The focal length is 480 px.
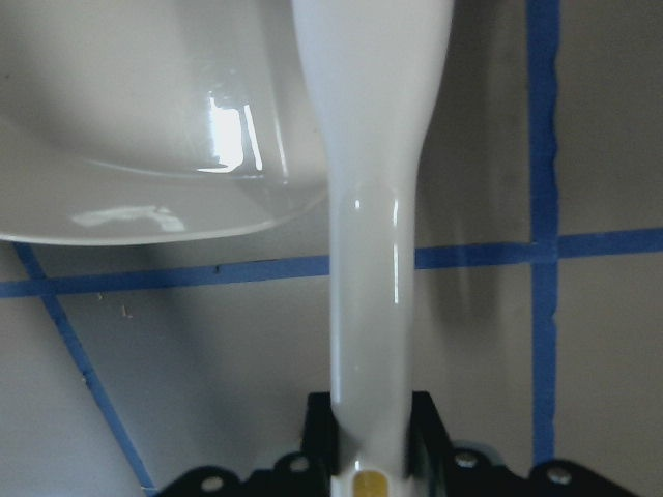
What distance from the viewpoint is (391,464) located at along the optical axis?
13.3 cm

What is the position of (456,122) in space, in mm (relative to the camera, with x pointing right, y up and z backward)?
(42, 43, -169)

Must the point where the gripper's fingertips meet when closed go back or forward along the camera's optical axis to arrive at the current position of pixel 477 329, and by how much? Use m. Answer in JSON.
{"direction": "forward", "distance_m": 0.047}

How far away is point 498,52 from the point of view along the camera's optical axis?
15.6 cm

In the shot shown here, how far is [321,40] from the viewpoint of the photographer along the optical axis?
0.111m

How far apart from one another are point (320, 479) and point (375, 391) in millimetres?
30

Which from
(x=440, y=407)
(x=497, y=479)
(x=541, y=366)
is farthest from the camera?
(x=440, y=407)

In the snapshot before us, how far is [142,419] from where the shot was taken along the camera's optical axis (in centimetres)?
28.3

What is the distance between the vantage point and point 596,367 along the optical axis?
8.03 inches

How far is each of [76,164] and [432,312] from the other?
162 millimetres

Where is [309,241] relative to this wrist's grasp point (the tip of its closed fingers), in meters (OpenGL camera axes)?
(-0.023, 0.062, -0.043)

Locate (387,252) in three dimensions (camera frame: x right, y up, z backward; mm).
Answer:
(13, -2, -122)

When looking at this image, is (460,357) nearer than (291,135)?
No

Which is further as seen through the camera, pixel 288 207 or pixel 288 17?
pixel 288 207

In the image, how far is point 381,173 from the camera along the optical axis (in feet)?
0.385

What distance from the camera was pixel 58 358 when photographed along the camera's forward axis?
0.896 ft

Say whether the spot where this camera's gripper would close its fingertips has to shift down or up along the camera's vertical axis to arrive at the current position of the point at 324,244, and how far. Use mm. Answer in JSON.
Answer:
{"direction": "up", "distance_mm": 60}

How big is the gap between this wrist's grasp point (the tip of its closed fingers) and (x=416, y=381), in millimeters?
73

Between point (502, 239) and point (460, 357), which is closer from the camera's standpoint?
point (502, 239)

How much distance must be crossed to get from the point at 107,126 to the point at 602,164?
18.7cm

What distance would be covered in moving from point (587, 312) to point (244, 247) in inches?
5.71

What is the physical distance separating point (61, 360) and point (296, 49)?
224 mm

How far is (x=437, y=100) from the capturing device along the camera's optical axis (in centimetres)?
16.7

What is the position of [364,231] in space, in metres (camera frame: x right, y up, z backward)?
(0.007, 0.004, -0.121)

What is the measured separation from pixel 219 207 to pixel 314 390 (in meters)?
0.107

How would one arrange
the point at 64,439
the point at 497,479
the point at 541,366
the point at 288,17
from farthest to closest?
1. the point at 64,439
2. the point at 541,366
3. the point at 288,17
4. the point at 497,479

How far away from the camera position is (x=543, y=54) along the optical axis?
0.503ft
